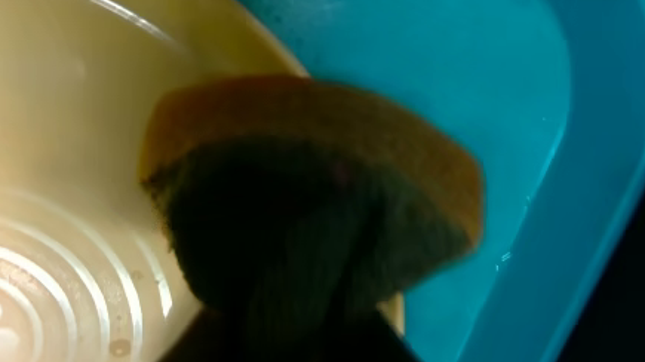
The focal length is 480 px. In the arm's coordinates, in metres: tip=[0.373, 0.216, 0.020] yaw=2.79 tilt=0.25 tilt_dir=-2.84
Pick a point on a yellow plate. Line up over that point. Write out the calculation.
Yellow plate: pixel (18, 21)
Spot straight below the gripper: (271, 239)
Error right in the picture ≈ -0.047 m
Error up in the picture ≈ 0.052 m
Picture right, in the arm's axes = (cos(yaw), sin(yaw)) = (cos(2.79), sin(2.79)) = (-0.939, 0.344)
Picture up, in the arm's axes = (-sin(yaw), cos(yaw)) = (-0.344, -0.939)
Move = error right · picture right + error up · picture up = -0.047 · (-0.939, 0.344) + 0.052 · (-0.344, -0.939) = (0.026, -0.065) m
Goal = tip + move = (0.373, 0.216) + (0.026, -0.065) = (0.399, 0.151) m
Length of the move = √(0.026² + (-0.065)²) = 0.070 m
Lined up already (within 0.02 m)? 0.070 ≥ 0.02, so no
